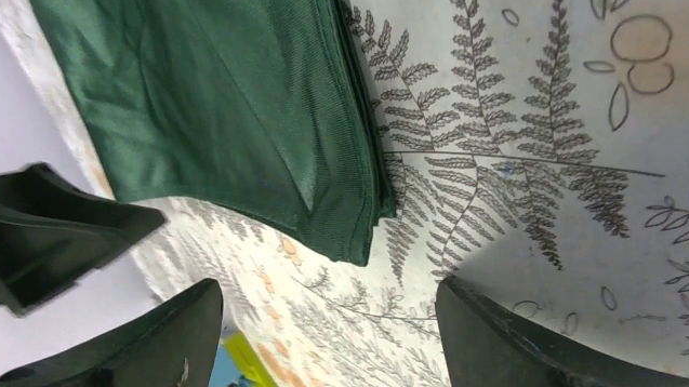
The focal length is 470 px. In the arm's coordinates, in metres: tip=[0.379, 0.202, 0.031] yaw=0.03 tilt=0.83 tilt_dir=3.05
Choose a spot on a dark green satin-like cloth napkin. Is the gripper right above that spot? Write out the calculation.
Dark green satin-like cloth napkin: pixel (204, 54)
Going straight down, the gripper lands at: (369, 255)
Error right in the picture ≈ -0.095 m
Error up in the picture ≈ 0.038 m
Picture right, in the arm's axes = (cos(yaw), sin(yaw)) = (cos(0.03), sin(0.03)) = (1.000, 0.030)
Picture up, in the arm's axes = (-sin(yaw), cos(yaw)) = (-0.030, 1.000)
Move = error right * picture right + error up * picture up = -0.095 * (1.000, 0.030) + 0.038 * (-0.030, 1.000) = (-0.096, 0.035) m
New position = tip + move = (0.379, 0.202) + (-0.096, 0.035) = (0.283, 0.237) m
Length of the move = sqrt((-0.096)^2 + 0.035^2) = 0.102 m
Lined up (within 0.02 m)? 0.102 >= 0.02, so no
